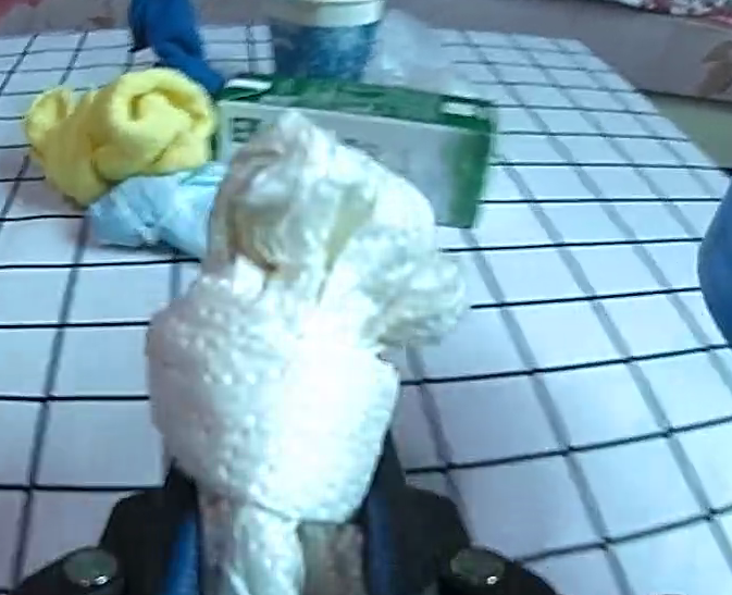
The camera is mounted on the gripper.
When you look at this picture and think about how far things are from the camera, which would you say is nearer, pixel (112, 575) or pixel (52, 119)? Pixel (112, 575).
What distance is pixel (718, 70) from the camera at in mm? 706 millimeters.
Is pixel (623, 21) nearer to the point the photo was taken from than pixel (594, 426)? No.
